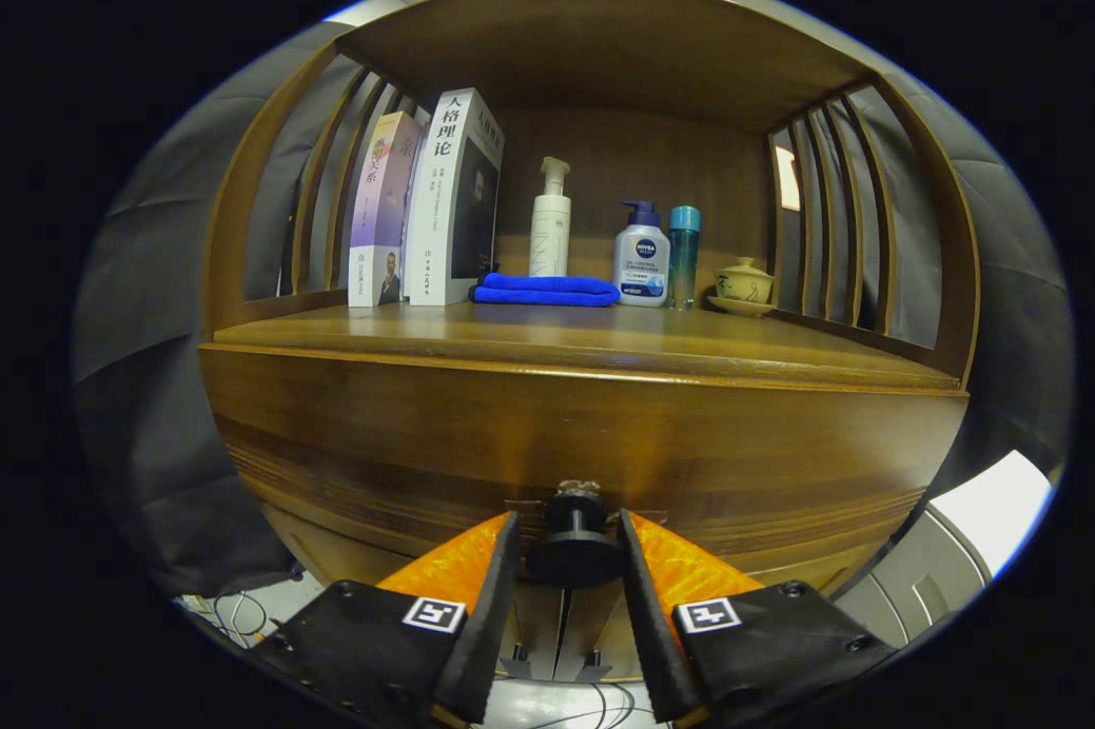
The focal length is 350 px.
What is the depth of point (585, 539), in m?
0.11
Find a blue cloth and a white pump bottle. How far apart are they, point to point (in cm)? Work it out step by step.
Blue cloth: pixel (551, 291), depth: about 31.2 cm
White pump bottle: pixel (551, 204), depth: about 33.5 cm
Difference in the image plane: about 12.7 cm
Depth difference = 33.5 - 31.2 = 2.3 cm
Distance = sqrt(difference in the image plane^2 + depth difference^2) = sqrt(12.7^2 + 2.3^2) = 12.9 cm
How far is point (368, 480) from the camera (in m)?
0.14
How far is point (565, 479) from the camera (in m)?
0.14
